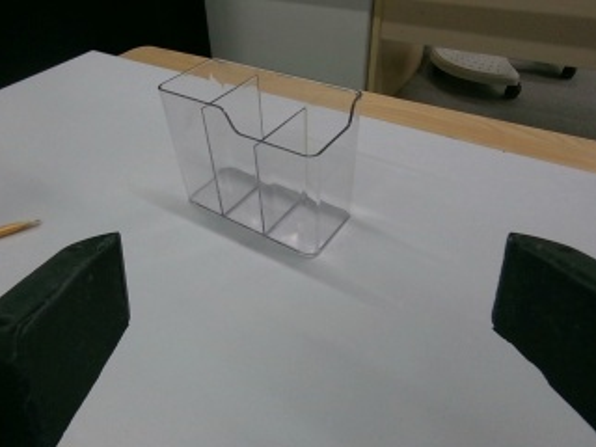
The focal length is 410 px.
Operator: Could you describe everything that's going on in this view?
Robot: A clear plastic holder with divided compartments stands empty on a white surface that has a wood-coloured edge behind it. The tip of a slim, pencil-like object pokes in from the left, and two dark gripper fingers reach in from either side. In the background there's a grey floor with part of what looks like a wheeled chair.
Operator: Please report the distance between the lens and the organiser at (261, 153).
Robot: 9.8 inches.
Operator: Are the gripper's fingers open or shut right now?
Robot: Open, with nothing between them.
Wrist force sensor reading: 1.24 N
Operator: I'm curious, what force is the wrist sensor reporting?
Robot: 1.24 N
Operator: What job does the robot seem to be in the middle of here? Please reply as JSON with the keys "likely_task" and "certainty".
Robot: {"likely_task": "approaching the items on the table, perhaps to pick one up or put something in the clear container", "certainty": "low"}
